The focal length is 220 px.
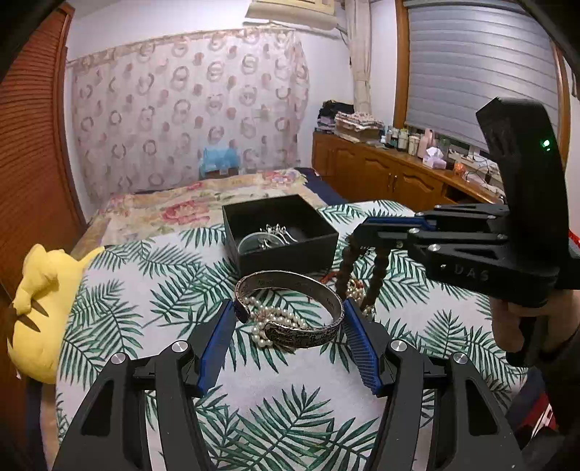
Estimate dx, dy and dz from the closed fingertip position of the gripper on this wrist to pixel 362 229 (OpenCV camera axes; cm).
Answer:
(5.5, -4.8, 3.0)

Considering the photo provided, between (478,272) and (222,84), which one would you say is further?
(222,84)

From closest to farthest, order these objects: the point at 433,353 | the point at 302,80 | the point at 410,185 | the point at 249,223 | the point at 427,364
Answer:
1. the point at 427,364
2. the point at 433,353
3. the point at 249,223
4. the point at 410,185
5. the point at 302,80

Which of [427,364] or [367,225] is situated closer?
[427,364]

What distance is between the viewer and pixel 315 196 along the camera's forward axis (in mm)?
1231

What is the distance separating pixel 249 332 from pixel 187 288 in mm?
104

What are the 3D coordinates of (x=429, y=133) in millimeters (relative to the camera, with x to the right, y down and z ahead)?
(977, -793, 1187)

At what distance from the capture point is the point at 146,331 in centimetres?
20.2

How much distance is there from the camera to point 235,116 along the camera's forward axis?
5.760ft

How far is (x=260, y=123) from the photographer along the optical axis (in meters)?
1.864

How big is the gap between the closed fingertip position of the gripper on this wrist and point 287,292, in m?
0.139

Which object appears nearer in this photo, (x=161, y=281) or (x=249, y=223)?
(x=161, y=281)

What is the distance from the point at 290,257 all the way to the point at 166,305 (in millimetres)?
163

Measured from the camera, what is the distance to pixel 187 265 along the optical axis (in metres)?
0.297

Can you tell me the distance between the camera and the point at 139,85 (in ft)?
3.910

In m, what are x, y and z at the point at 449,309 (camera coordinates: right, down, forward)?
(0.220, 0.087, 0.241)

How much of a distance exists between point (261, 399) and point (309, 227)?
25.1 centimetres

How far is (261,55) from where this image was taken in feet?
4.826

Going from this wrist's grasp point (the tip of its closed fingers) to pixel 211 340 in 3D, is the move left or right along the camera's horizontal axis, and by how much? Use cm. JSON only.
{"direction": "left", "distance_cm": 3.2}

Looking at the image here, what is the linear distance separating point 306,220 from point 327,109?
2040 mm

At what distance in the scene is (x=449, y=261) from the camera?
0.304ft

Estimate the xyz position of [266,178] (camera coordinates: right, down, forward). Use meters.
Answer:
(-0.151, -0.449, 1.420)

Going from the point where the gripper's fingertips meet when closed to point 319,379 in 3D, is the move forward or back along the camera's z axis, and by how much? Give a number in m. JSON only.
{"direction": "forward", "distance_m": 0.050}

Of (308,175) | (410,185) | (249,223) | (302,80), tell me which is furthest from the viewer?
(302,80)

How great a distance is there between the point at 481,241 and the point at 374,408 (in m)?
0.164

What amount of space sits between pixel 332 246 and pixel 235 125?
1.970 metres

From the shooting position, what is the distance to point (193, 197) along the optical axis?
1178 millimetres
